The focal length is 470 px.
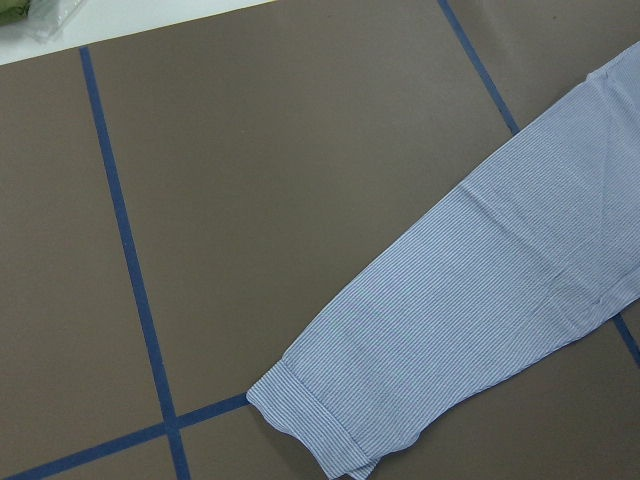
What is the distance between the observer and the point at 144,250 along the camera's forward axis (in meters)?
0.419

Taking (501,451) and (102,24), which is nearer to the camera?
(501,451)

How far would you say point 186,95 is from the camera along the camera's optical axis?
47.6cm

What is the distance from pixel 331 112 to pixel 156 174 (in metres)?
0.184

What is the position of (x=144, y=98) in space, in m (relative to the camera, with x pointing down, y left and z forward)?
(-0.146, 0.179, 0.472)

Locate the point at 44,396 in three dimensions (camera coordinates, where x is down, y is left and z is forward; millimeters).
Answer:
(124, 223, 374)

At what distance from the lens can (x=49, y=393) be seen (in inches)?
14.75

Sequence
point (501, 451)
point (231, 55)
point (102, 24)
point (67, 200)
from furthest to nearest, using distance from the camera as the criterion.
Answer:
point (102, 24) > point (231, 55) > point (67, 200) > point (501, 451)

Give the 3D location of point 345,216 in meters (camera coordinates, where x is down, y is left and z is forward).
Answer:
(-0.025, -0.024, 0.441)

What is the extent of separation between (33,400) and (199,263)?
169 mm

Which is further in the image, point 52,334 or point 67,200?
point 67,200

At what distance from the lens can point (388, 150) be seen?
18.38 inches

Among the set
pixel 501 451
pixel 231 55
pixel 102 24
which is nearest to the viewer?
pixel 501 451

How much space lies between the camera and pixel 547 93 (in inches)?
19.73

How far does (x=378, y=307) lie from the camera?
40.8 centimetres

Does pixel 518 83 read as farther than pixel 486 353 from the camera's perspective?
Yes

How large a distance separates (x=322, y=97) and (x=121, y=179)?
0.216 meters

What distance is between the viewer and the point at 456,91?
495 mm

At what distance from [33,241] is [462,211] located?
396mm

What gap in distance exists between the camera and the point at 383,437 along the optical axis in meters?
0.368

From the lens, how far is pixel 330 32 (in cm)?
51.2

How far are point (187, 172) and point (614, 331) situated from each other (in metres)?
0.421

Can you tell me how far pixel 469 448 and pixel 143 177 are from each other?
14.78 inches
